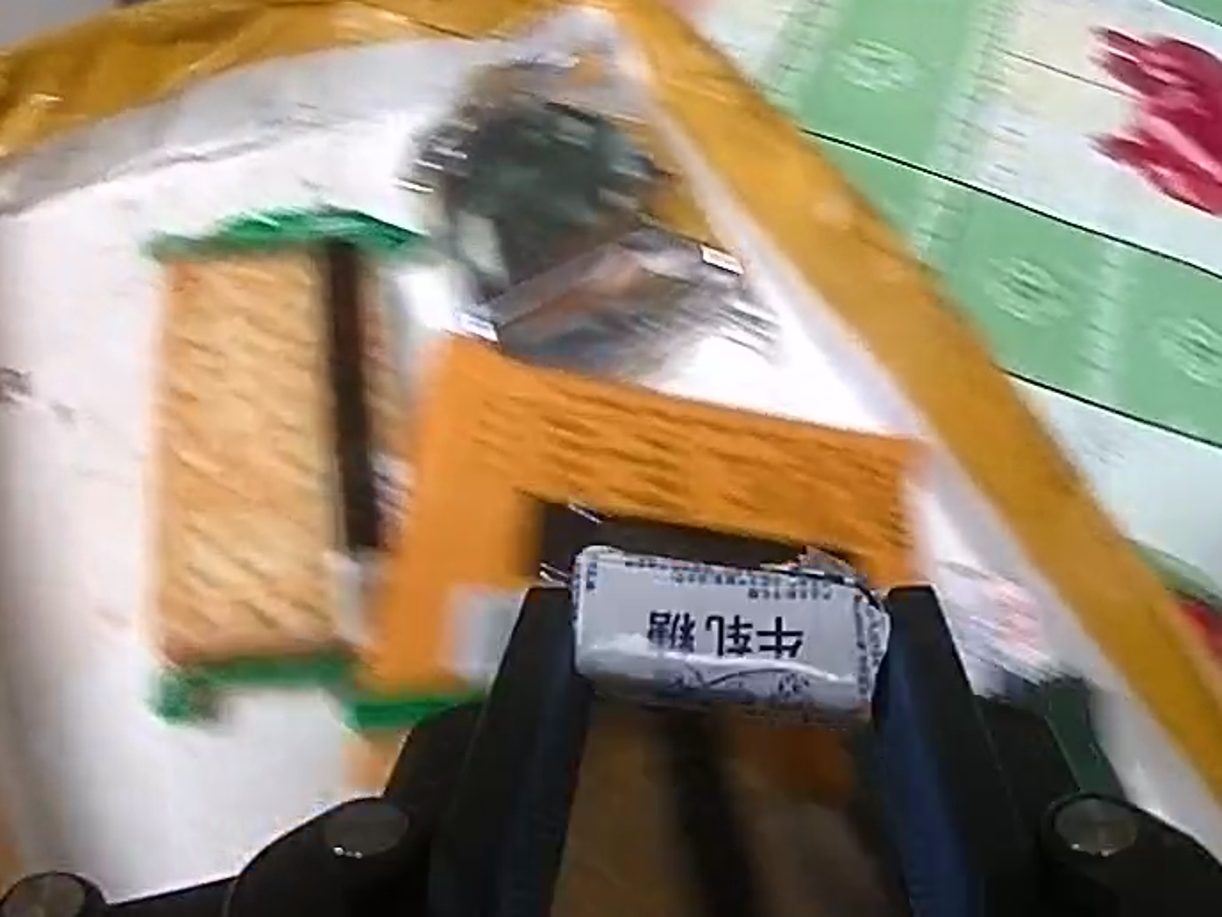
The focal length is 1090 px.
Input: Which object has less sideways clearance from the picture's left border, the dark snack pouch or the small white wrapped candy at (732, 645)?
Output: The dark snack pouch
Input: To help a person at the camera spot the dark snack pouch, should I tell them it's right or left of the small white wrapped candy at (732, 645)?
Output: Left
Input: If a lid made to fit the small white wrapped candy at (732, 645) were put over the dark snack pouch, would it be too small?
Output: Yes
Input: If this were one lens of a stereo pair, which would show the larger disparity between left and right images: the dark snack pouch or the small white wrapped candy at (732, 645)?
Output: The small white wrapped candy
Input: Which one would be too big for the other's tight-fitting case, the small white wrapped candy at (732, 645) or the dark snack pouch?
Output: The dark snack pouch
